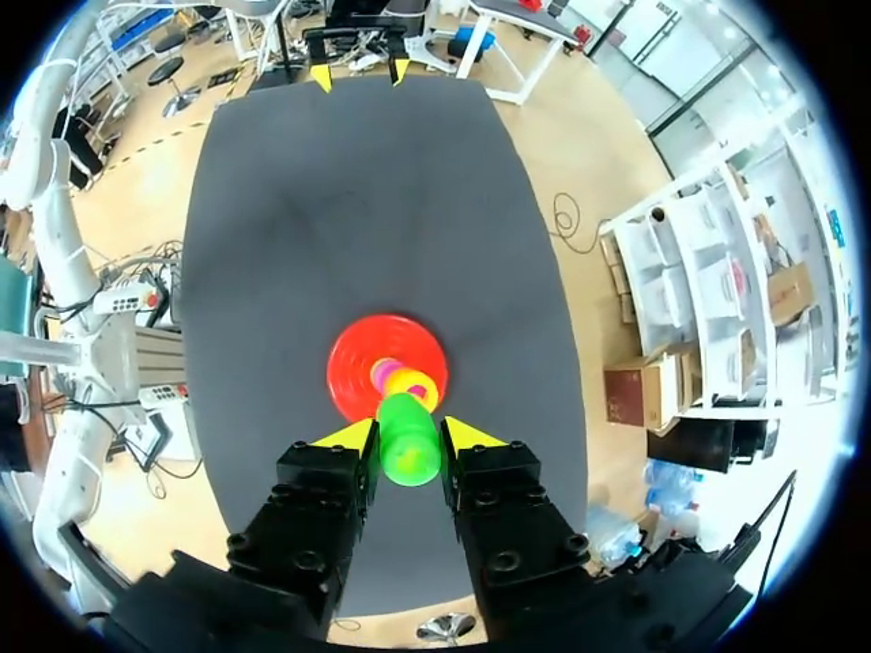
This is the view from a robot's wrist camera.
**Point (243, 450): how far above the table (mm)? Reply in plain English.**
It's 0 mm up.

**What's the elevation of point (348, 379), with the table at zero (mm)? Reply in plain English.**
Its height is 19 mm.

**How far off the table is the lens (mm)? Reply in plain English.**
The camera is at 422 mm.

